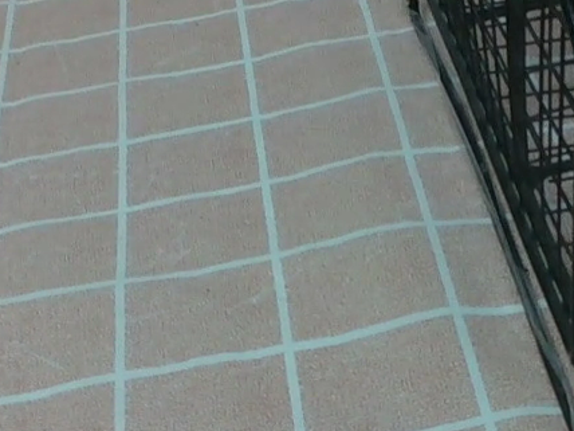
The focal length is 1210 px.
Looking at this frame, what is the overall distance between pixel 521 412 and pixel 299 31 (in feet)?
0.716

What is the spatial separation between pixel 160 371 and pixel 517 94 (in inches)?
5.09

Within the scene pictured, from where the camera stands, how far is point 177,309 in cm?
37.3

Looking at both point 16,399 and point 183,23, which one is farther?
point 183,23

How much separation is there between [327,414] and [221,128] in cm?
14.8

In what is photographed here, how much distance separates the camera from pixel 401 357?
342 mm

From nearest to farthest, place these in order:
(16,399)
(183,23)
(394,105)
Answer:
1. (16,399)
2. (394,105)
3. (183,23)

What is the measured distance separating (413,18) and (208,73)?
83mm

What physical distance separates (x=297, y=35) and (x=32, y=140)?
11.2cm

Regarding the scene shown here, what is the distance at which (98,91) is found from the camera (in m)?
0.478

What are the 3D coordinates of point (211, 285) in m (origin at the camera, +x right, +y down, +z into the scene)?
(-0.024, 0.022, 0.379)

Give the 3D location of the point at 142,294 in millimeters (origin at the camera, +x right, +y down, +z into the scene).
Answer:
(-45, 25, 381)

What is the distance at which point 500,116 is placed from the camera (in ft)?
1.154

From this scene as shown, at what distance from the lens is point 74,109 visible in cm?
47.0

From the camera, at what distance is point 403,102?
0.440m

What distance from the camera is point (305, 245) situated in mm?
387

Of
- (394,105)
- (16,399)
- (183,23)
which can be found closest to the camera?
(16,399)

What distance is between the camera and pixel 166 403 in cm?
34.2

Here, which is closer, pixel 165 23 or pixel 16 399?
pixel 16 399

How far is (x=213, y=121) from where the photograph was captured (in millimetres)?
449

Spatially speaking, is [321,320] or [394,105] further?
[394,105]

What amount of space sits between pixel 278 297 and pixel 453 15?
112 millimetres

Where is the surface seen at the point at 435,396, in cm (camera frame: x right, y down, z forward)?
(4.1, 5.0, 32.9)
